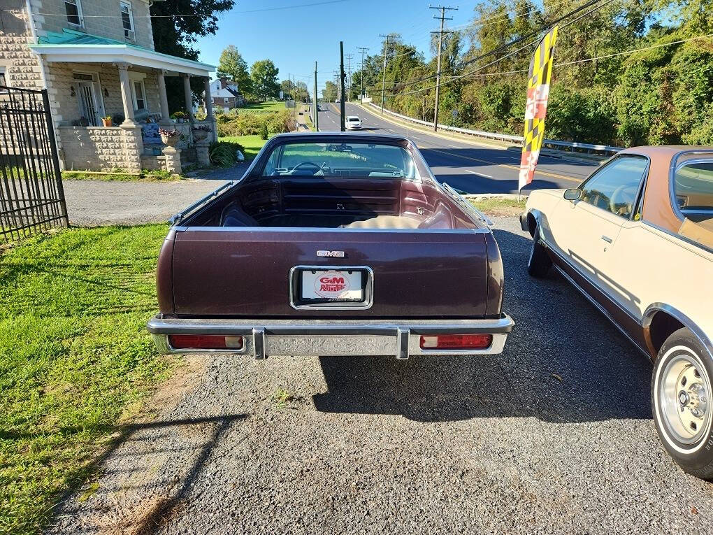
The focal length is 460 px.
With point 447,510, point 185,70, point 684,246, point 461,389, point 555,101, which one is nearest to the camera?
point 447,510

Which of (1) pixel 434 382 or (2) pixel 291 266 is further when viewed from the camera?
(1) pixel 434 382

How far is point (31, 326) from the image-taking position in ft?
13.8

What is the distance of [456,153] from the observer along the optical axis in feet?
91.8

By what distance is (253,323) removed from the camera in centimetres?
270

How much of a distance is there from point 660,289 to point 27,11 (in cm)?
1941

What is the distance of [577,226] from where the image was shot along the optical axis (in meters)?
4.50

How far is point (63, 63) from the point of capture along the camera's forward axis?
16375 mm

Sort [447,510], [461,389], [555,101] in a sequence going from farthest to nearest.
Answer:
[555,101] > [461,389] > [447,510]

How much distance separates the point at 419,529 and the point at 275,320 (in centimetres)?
133

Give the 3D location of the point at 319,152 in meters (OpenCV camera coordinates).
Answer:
(-0.41, -1.30, 5.20)

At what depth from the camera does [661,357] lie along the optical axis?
2850mm

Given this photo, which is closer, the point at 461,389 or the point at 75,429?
the point at 75,429

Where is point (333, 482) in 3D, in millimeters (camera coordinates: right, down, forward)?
(-123, 1160, 2496)

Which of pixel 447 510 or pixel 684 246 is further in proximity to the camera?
pixel 684 246

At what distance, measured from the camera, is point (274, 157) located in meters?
4.82

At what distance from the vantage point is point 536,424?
3016 millimetres

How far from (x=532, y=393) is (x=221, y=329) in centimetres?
225

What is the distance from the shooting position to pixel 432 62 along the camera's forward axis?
221 feet

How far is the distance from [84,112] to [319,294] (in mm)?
19242

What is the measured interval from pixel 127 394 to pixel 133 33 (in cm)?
2325

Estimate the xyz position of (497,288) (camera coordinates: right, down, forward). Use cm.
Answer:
(83, 12, 271)

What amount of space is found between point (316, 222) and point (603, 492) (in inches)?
126
